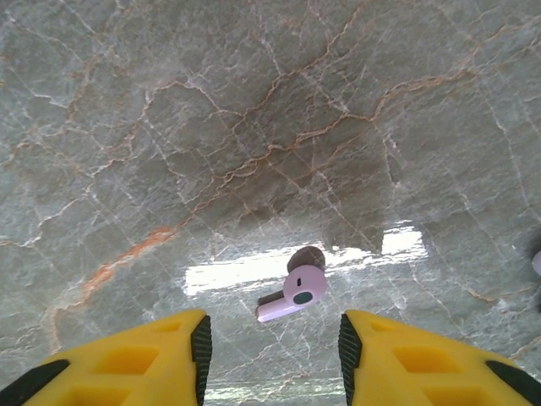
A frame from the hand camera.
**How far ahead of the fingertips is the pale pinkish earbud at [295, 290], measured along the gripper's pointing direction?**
0.023 m

